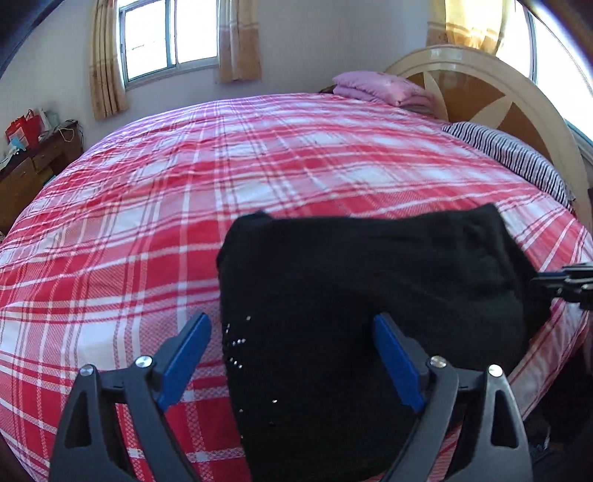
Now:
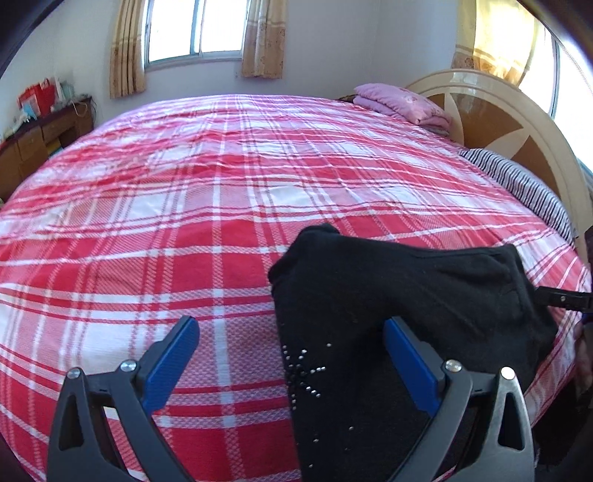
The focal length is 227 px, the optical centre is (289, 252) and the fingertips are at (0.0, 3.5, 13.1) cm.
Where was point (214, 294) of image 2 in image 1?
[179, 287]
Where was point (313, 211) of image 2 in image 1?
[275, 203]
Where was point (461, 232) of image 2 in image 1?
[435, 204]
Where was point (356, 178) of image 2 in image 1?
[323, 166]
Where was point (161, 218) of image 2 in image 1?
[139, 228]
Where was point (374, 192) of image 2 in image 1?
[340, 177]
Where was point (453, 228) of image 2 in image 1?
[425, 201]
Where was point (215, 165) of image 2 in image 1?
[187, 173]
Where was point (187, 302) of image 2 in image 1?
[158, 296]
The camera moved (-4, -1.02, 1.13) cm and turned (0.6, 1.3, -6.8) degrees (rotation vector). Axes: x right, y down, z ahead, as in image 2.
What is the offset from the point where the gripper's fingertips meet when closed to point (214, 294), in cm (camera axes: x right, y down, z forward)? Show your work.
Same point in image 1: (179, 287)
Lens distortion: too large to triangulate
Depth by eye ≈ 14.6 cm
Right of the camera ≈ -5.1 cm
Down from the camera ≈ 2.9 cm
Offset = (right, down, depth) − fingertips = (-5.1, 2.9, 14.6) − (0.0, 3.5, 13.1) = (-5.1, -0.6, 1.5) cm
Between the fingers? no
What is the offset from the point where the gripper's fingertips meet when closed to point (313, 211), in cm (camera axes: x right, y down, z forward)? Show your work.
Same point in image 1: (275, 203)
Lens distortion: small
With the camera's turn undone = (275, 203) rotated by (-0.6, -1.3, 6.8) degrees = (276, 204)
Disparity in x = 276 − 313 = -37 px
Pixels from centre = 276 − 289 = -13 px
Depth = (focal length × move right − pixels from centre × move ahead) / disparity = (227 × (-4) − (-13) × 1.13) / (-37) = (-908 − (-14.69)) / (-37) = -893.31 / (-37) = 24.1 cm
Right of the camera = (x − centre x) × depth / focal length = (313 − 289) × 24.1 / 227 = 2.5 cm
Down from the camera = (y − centre y) × depth / focal length = (211 − 252) × 24.1 / 227 = -4.4 cm
Offset = (right, down, depth) − fingertips = (2.5, -4.4, 24.1) − (0.0, 3.5, 13.1) = (2.5, -7.9, 11.0) cm
Between the fingers? no
